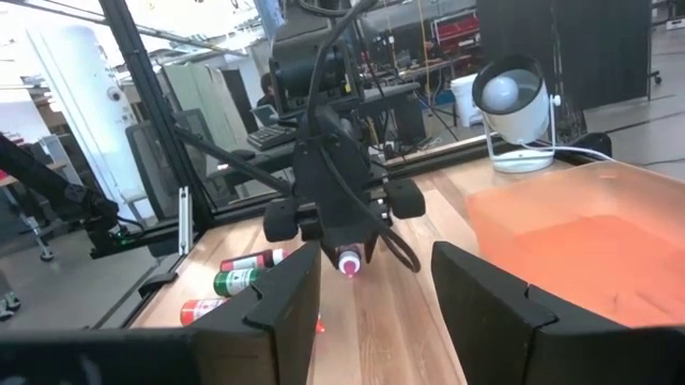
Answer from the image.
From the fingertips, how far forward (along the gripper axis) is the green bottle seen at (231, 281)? 0.294 m
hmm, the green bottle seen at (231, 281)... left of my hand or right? left
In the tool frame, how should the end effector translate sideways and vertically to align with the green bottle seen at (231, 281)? left by 0.159 m and down by 0.213 m
